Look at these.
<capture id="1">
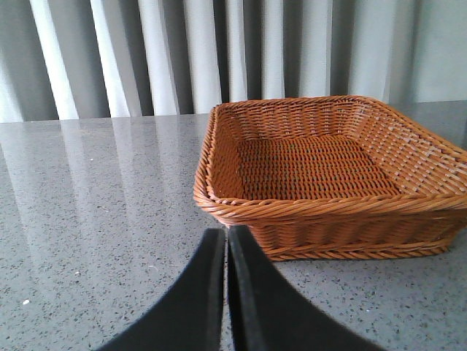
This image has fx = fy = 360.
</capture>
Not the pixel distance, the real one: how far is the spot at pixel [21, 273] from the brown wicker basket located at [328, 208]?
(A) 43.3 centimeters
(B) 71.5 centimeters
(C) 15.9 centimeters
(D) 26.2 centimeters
(D) 26.2 centimeters
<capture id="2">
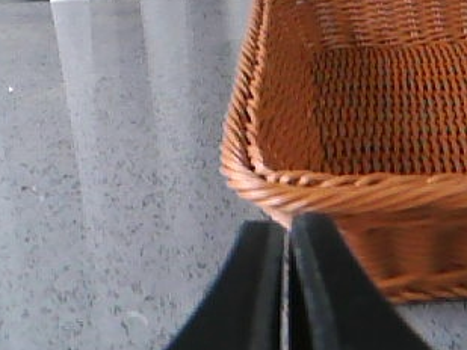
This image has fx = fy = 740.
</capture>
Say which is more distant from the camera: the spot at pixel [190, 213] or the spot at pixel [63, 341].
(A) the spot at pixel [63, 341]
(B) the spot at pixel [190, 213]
(B) the spot at pixel [190, 213]
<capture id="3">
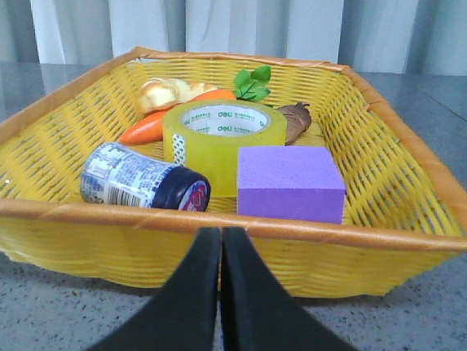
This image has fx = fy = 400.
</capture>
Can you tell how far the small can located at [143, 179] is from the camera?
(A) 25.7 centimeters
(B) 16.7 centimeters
(A) 25.7 centimeters
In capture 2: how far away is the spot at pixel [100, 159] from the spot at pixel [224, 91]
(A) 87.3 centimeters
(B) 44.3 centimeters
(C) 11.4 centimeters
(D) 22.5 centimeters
(C) 11.4 centimeters
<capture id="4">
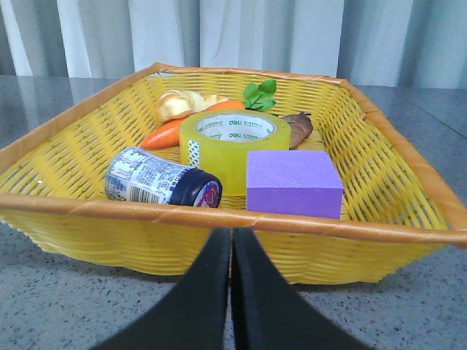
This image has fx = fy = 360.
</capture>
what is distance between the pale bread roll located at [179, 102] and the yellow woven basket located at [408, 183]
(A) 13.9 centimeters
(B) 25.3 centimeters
(B) 25.3 centimeters
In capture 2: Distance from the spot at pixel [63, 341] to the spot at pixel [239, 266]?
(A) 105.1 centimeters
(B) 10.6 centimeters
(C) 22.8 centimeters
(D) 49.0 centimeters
(C) 22.8 centimeters
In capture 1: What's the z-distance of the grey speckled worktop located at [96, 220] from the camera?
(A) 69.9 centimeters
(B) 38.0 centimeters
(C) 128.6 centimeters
(B) 38.0 centimeters
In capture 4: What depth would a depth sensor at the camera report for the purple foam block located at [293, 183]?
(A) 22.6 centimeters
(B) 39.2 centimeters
(A) 22.6 centimeters
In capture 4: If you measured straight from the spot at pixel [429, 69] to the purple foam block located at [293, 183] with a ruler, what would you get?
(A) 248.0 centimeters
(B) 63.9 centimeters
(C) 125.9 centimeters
(B) 63.9 centimeters
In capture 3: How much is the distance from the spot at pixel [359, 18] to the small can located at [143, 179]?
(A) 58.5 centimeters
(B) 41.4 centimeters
(A) 58.5 centimeters
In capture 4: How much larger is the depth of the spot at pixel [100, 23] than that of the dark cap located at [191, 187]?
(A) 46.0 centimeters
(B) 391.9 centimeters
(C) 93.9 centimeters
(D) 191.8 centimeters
(A) 46.0 centimeters
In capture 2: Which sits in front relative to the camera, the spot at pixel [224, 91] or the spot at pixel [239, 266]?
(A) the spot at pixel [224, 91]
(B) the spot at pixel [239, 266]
(B) the spot at pixel [239, 266]
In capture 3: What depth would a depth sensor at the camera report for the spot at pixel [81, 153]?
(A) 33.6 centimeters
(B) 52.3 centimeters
(A) 33.6 centimeters
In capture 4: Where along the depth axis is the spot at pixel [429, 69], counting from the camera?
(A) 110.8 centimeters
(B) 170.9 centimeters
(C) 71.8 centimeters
(C) 71.8 centimeters
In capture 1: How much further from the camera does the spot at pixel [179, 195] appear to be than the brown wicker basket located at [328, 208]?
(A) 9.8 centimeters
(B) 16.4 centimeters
(B) 16.4 centimeters
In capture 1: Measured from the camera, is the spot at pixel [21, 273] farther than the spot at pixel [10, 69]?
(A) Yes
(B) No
(B) No
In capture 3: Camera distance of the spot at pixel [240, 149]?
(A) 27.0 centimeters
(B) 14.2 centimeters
(A) 27.0 centimeters
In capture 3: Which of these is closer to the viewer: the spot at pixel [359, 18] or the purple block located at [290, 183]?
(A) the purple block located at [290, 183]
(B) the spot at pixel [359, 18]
(A) the purple block located at [290, 183]
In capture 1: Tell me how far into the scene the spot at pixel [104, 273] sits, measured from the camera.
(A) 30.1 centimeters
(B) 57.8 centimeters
(A) 30.1 centimeters
